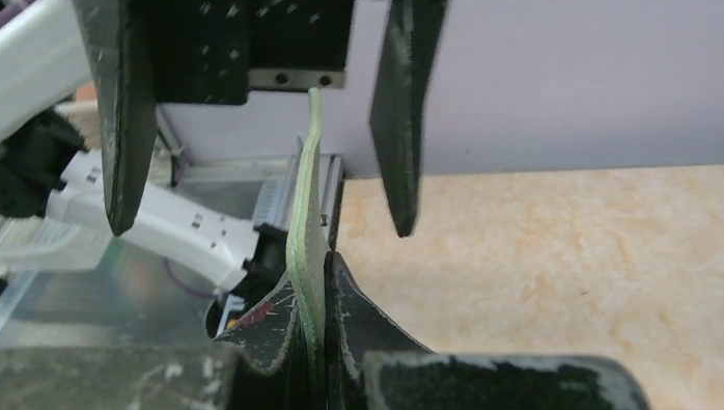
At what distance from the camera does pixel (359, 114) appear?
71.8 cm.
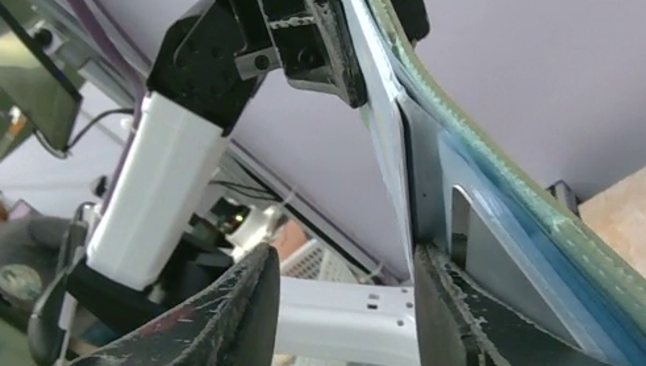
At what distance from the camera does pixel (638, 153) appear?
66.0 cm.
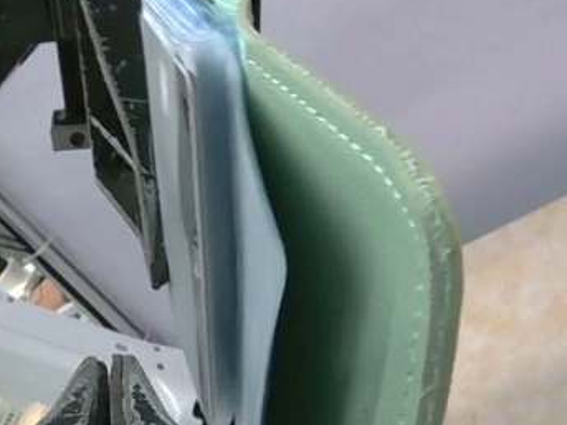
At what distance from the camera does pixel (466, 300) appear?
64.7 cm.
